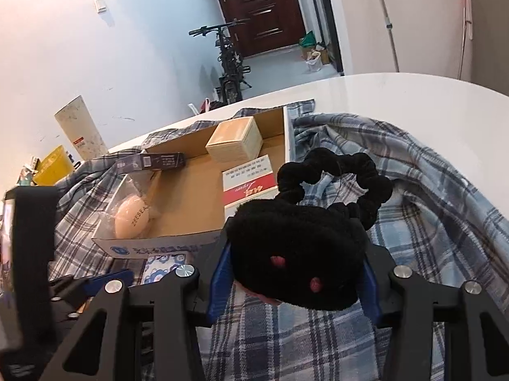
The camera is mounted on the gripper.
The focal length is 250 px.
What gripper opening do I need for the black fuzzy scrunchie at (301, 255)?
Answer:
Approximately 5.1cm
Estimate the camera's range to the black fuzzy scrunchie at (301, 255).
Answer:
Approximately 8.7cm
